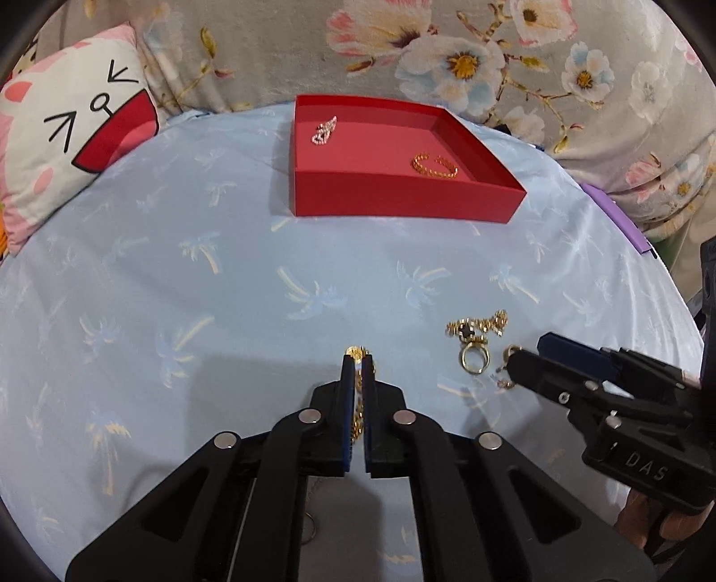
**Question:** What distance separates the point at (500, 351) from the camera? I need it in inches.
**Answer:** 6.7 inches.

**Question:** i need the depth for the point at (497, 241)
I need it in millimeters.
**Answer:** 255 millimeters.

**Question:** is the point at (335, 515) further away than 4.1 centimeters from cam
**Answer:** Yes.

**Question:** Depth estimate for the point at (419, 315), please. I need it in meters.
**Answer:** 0.181 meters.

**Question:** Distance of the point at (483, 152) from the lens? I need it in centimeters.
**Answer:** 30.4 centimeters.

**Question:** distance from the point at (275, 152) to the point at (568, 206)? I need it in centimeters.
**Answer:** 49.5 centimeters.

